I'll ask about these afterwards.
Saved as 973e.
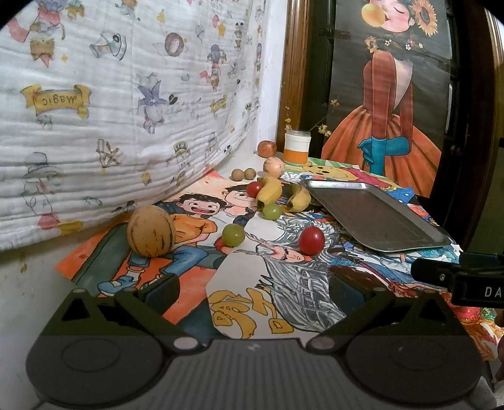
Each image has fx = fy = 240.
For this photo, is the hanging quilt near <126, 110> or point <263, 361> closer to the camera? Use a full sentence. Looking at the hanging quilt near <126, 110> and point <263, 361>, the camera sits closer to point <263, 361>.
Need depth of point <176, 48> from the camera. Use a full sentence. Point <176, 48> is at a depth of 23.0 cm.
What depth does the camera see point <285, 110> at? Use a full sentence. Point <285, 110> lies at roughly 75.0 cm from the camera.
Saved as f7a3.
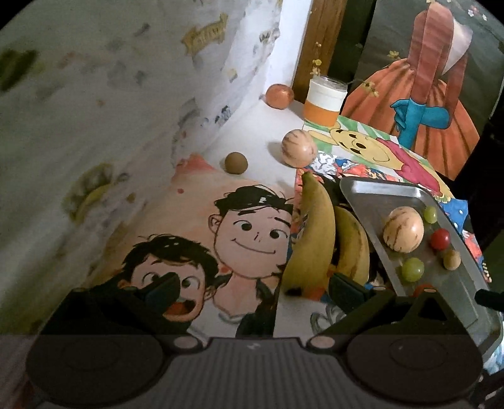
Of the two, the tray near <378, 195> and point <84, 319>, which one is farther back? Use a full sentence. When the tray near <378, 195> and point <84, 319> are compared by camera distance, the farther is the tray near <378, 195>.
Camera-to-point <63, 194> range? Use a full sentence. Measured from the camera, point <63, 194> is 7.9 cm away.
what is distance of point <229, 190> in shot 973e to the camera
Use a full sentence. The distance between the lens and point <229, 190> in shot 973e is 44.6 cm.
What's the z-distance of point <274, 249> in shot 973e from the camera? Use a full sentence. The camera sees point <274, 249> in shot 973e at a depth of 26.6 cm.
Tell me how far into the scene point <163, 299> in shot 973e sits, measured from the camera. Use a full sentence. The estimated depth of point <163, 299> in shot 973e from the camera is 10.9 cm.
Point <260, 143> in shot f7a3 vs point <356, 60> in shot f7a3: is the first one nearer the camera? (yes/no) Yes
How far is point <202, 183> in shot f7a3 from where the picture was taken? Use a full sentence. Point <202, 183> in shot f7a3 appears at a camera distance of 25.0 cm.
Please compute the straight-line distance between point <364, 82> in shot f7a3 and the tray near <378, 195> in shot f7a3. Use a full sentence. The tray near <378, 195> in shot f7a3 lies at a distance from point <364, 82> in shot f7a3 of about 24.9 cm.
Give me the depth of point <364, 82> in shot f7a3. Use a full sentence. Point <364, 82> in shot f7a3 lies at roughly 37.4 cm from the camera.
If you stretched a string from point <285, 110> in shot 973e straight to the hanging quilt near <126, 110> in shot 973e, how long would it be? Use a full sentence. Between point <285, 110> in shot 973e and the hanging quilt near <126, 110> in shot 973e, the distance is 65.6 cm.
